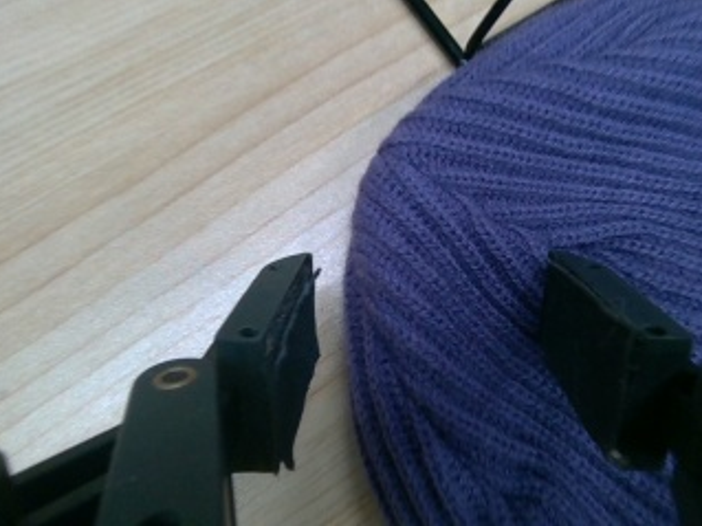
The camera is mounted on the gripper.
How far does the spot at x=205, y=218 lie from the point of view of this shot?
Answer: The depth is 131 mm.
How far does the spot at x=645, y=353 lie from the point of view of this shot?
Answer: The depth is 64 mm.
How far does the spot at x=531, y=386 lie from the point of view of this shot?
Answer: The depth is 90 mm.
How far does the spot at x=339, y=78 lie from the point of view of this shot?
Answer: The depth is 139 mm.
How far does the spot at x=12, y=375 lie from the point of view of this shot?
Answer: The depth is 124 mm.
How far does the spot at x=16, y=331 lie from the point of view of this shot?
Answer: The depth is 126 mm.
